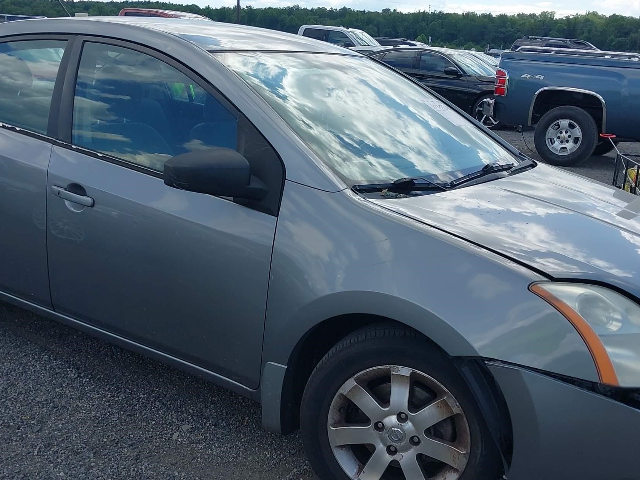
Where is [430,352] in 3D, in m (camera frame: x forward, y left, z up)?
(2.62, -0.37, -0.38)

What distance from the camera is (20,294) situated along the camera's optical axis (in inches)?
150

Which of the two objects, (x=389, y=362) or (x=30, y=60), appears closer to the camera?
(x=389, y=362)

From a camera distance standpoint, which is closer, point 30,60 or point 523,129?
point 30,60

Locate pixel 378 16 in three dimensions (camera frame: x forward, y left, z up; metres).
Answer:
(62.64, -4.63, 17.58)

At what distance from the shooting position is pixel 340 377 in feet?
9.13

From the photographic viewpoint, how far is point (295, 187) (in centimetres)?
293

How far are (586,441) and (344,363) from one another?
0.83 metres

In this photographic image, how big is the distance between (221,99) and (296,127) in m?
0.34

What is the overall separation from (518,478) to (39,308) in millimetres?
2377

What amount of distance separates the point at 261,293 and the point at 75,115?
1.32m

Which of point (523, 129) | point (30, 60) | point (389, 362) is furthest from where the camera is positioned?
point (523, 129)

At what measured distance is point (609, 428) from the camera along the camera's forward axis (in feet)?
7.96

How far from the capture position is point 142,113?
3.41m

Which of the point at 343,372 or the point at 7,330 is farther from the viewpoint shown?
the point at 7,330

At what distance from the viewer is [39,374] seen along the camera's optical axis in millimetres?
3926

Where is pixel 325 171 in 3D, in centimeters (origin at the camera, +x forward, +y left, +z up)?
(295, -2, 25)

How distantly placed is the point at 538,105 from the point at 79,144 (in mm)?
9374

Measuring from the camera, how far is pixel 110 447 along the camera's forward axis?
3.28m

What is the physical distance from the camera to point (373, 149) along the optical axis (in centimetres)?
327

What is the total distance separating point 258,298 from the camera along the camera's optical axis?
2.96 meters

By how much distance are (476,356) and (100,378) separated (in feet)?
7.05

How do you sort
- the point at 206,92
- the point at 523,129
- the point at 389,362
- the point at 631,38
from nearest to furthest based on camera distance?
the point at 389,362 < the point at 206,92 < the point at 523,129 < the point at 631,38
